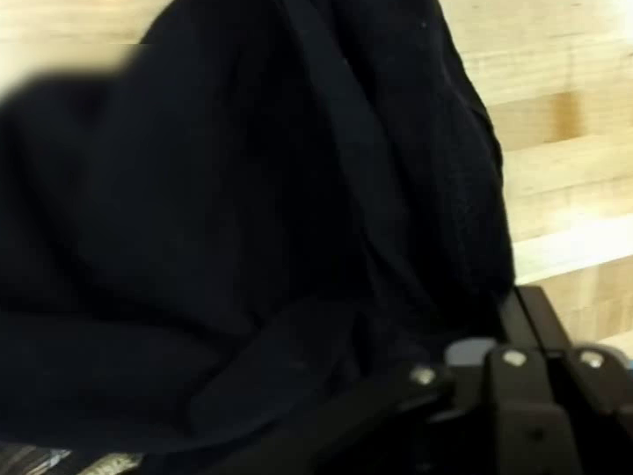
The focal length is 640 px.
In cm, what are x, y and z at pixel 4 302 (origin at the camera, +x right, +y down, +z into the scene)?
(-11.9, 2.5, 26.7)

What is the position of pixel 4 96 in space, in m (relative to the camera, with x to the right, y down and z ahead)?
(-0.120, -0.055, 0.273)

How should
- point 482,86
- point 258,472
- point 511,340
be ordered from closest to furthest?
point 258,472, point 511,340, point 482,86

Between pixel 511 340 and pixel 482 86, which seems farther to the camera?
pixel 482 86

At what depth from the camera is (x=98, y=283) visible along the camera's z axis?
0.27 meters

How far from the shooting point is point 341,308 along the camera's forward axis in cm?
27.9

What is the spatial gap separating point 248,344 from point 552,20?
21.9cm

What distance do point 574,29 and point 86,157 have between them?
0.793 feet

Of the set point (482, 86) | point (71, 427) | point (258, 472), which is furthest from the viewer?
point (482, 86)

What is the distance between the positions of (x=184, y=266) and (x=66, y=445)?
3.14 inches

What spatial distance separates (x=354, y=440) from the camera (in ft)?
0.33

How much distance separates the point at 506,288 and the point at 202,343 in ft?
0.51

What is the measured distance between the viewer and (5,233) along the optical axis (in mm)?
263

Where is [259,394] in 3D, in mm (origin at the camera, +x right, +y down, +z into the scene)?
(-22, 64, 265)

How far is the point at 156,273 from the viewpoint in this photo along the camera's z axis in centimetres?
27.3

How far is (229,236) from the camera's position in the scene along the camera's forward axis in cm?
28.3

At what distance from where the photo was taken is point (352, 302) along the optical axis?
278 millimetres

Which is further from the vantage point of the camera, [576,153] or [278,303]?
[576,153]

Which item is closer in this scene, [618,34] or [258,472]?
[258,472]

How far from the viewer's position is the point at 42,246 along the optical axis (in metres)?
0.27

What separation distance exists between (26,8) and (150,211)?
89mm

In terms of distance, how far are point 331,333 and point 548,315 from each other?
14.2 cm

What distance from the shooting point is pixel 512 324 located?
0.14m
